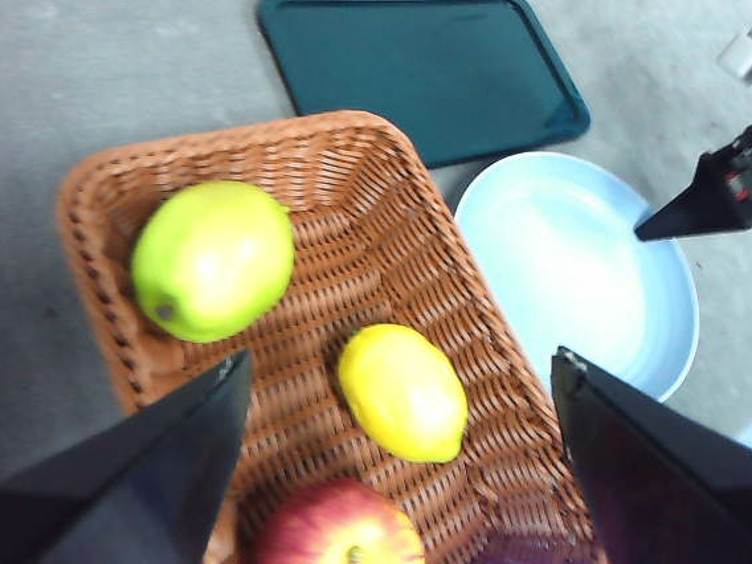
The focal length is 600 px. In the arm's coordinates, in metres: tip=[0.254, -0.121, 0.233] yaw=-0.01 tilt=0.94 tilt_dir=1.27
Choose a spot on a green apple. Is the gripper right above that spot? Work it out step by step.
Green apple: at (212, 258)
Spot straight below the gripper: (245, 515)
Offset right in the picture ≈ -0.040 m
Offset up in the picture ≈ 0.097 m
Picture right, in the arm's axes = (cos(yaw), sin(yaw)) = (cos(-0.01), sin(-0.01)) = (1.000, -0.010)
Picture up, in the arm's axes = (-sin(yaw), cos(yaw)) = (0.010, 1.000)
Move = offset right × picture right + offset up × picture up = -0.040 × (1.000, -0.010) + 0.097 × (0.010, 1.000) = (-0.039, 0.097) m
Target = tip + move = (0.254, -0.121) + (-0.039, 0.097) = (0.215, -0.024) m
Distance to move = √((-0.039)² + 0.097²) = 0.105 m
Lined up (within 0.02 m)? 0.105 ≥ 0.02, so no
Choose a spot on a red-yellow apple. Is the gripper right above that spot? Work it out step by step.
Red-yellow apple: at (340, 524)
Spot straight below the gripper: (245, 515)
Offset right in the picture ≈ 0.036 m
Offset up in the picture ≈ -0.009 m
Picture right, in the arm's axes = (cos(yaw), sin(yaw)) = (cos(-0.01), sin(-0.01)) = (1.000, -0.010)
Picture up, in the arm's axes = (-sin(yaw), cos(yaw)) = (0.010, 1.000)
Move = offset right × picture right + offset up × picture up = 0.036 × (1.000, -0.010) + (-0.009) × (0.010, 1.000) = (0.036, -0.009) m
Target = tip + move = (0.254, -0.121) + (0.036, -0.009) = (0.290, -0.130) m
Distance to move = √(0.036² + (-0.009)²) = 0.037 m
Lined up (within 0.02 m)? 0.037 ≥ 0.02, so no
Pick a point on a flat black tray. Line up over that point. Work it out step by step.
Flat black tray: at (420, 68)
Spot straight below the gripper: (245, 515)
Offset right in the picture ≈ 0.096 m
Offset up in the picture ≈ 0.338 m
Picture right, in the arm's axes = (cos(yaw), sin(yaw)) = (cos(-0.01), sin(-0.01)) = (1.000, -0.010)
Picture up, in the arm's axes = (-sin(yaw), cos(yaw)) = (0.010, 1.000)
Move = offset right × picture right + offset up × picture up = 0.096 × (1.000, -0.010) + 0.338 × (0.010, 1.000) = (0.099, 0.337) m
Target = tip + move = (0.254, -0.121) + (0.099, 0.337) = (0.353, 0.216) m
Distance to move = √(0.099² + 0.337²) = 0.351 m
Lined up before the move (within 0.02 m)? 0.351 ≥ 0.02, so no
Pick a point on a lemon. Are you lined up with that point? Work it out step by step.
Lemon: at (403, 391)
Spot straight below the gripper: (245, 515)
Offset right in the picture ≈ 0.061 m
Offset up in the picture ≈ 0.052 m
Picture right, in the arm's axes = (cos(yaw), sin(yaw)) = (cos(-0.01), sin(-0.01)) = (1.000, -0.010)
Picture up, in the arm's axes = (-sin(yaw), cos(yaw)) = (0.010, 1.000)
Move = offset right × picture right + offset up × picture up = 0.061 × (1.000, -0.010) + 0.052 × (0.010, 1.000) = (0.062, 0.051) m
Target = tip + move = (0.254, -0.121) + (0.062, 0.051) = (0.316, -0.070) m
Distance to move = √(0.062² + 0.051²) = 0.080 m
Lined up (within 0.02 m)? 0.080 ≥ 0.02, so no
